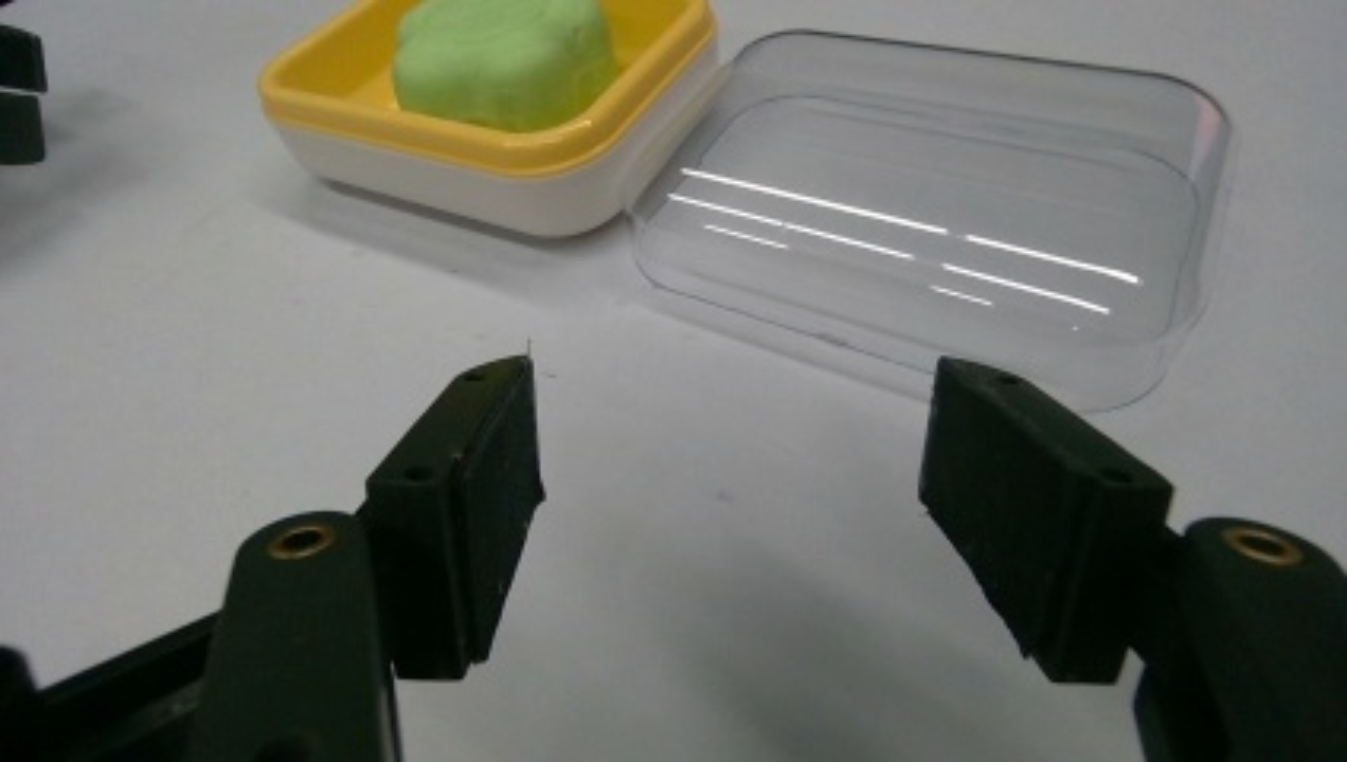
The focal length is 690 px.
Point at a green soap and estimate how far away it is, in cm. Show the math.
Position in the image: (503, 65)
Edge pixels: (395, 66), (614, 66)
Apparent size = 614 - 395 = 219 px
Actual size ≈ 6.1 cm
Depth = focal length × actual size / apparent size = 690 × 6.1 / 219 = 19.2 cm
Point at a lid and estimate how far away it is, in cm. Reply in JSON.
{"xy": [922, 201], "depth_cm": 18.6}
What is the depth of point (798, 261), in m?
0.18
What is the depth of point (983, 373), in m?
0.09
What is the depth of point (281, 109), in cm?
20.4
